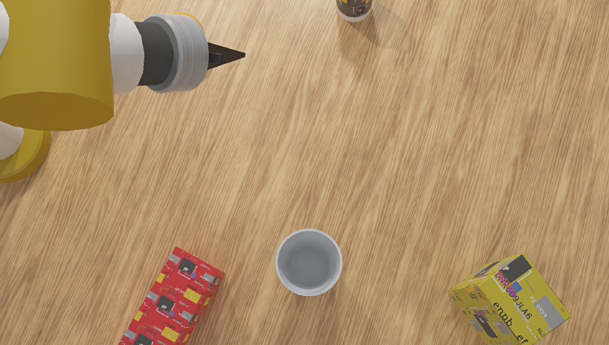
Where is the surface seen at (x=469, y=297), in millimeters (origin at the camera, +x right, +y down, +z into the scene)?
(215, 162, 790)

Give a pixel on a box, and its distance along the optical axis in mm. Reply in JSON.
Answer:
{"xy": [509, 302], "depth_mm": 712}

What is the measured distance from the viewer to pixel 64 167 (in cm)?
94.3

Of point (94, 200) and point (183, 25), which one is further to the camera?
point (94, 200)

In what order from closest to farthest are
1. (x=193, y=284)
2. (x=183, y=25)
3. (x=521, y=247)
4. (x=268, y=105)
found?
(x=183, y=25)
(x=193, y=284)
(x=521, y=247)
(x=268, y=105)

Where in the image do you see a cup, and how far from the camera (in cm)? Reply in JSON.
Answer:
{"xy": [309, 262], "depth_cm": 89.7}

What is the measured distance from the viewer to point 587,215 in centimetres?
90.8

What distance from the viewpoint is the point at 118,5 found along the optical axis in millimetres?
1004

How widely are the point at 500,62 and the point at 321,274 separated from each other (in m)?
0.440

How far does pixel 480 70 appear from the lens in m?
0.964

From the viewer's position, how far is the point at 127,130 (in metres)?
0.954

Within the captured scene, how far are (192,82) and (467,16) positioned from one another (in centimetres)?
53.9

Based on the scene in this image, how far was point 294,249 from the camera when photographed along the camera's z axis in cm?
87.9

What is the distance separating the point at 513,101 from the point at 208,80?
48.2cm

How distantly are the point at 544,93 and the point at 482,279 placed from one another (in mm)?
368

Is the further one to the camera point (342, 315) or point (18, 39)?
point (342, 315)

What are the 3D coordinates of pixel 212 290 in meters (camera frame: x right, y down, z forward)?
(-0.132, 0.168, 0.866)

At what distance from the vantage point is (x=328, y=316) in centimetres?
88.3

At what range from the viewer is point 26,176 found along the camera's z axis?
0.935 meters
